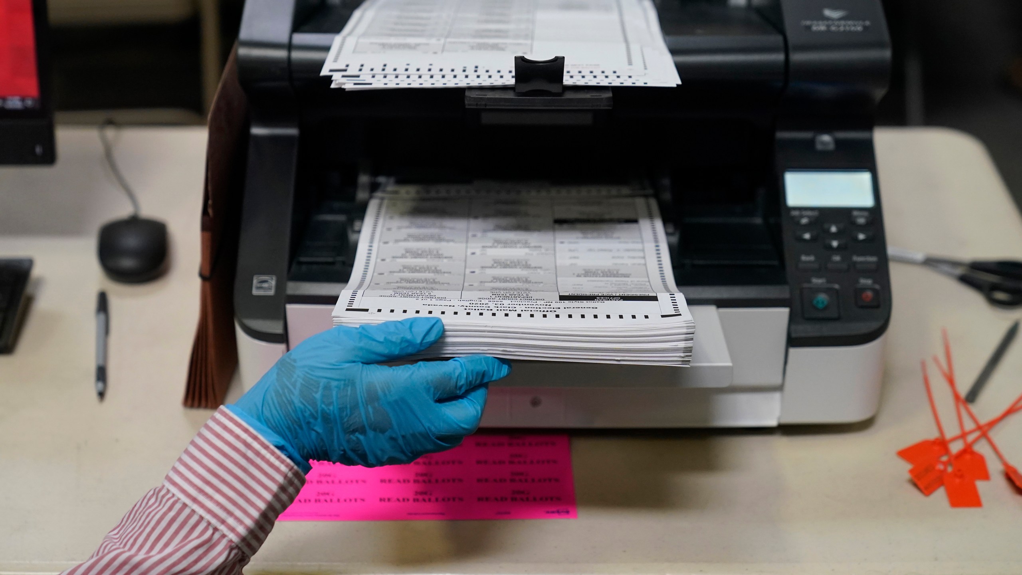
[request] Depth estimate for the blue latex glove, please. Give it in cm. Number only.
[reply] 76.5
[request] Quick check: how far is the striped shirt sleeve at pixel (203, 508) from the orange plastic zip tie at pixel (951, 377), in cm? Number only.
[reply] 57.2
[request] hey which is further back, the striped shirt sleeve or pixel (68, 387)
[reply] pixel (68, 387)
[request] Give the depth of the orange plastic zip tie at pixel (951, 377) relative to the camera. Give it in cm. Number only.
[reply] 95.5
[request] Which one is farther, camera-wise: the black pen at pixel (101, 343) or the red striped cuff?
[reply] black pen
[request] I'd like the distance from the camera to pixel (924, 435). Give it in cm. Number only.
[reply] 90.4
